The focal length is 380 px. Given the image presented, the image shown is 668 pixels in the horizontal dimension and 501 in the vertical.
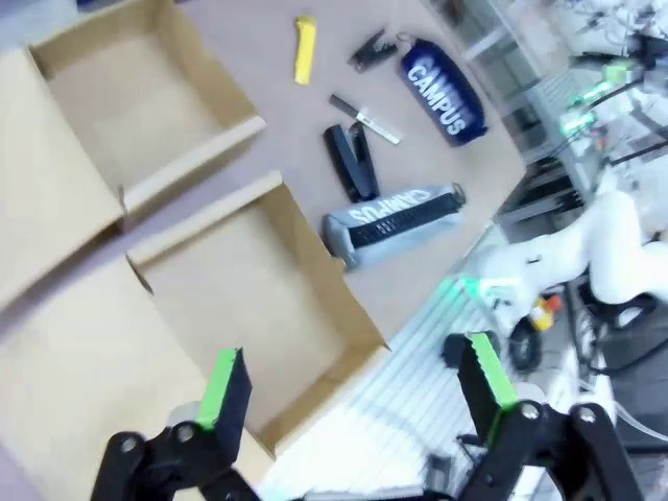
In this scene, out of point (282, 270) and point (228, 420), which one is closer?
point (228, 420)

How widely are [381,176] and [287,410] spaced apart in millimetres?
372

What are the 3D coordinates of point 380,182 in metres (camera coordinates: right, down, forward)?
(0.073, -0.116, 0.582)

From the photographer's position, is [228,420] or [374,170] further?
[374,170]

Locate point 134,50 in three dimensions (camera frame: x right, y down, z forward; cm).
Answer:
(-26.8, -27.6, 40.6)

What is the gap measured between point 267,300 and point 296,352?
0.07 m

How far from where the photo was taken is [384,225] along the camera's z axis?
1.561ft

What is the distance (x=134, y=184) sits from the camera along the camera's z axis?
0.39 m

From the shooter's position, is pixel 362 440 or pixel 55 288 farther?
pixel 362 440

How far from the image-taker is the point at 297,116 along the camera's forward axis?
52.3cm

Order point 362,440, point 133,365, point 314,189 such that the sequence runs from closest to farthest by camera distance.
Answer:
point 133,365
point 314,189
point 362,440

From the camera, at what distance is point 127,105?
1.302 ft

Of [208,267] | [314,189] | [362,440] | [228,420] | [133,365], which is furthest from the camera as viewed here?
[362,440]

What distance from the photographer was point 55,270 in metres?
0.33

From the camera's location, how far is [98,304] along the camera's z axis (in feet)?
0.91

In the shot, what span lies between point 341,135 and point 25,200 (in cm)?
41.1

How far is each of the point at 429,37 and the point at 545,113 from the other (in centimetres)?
101.1

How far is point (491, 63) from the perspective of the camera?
219.3cm

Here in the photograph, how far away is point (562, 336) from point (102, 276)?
1.10 metres

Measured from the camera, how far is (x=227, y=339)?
41.5cm

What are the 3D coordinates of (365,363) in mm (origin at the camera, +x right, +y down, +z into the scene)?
(36, 121, 412)

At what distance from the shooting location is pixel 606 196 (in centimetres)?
64.7

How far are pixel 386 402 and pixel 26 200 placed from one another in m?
0.67
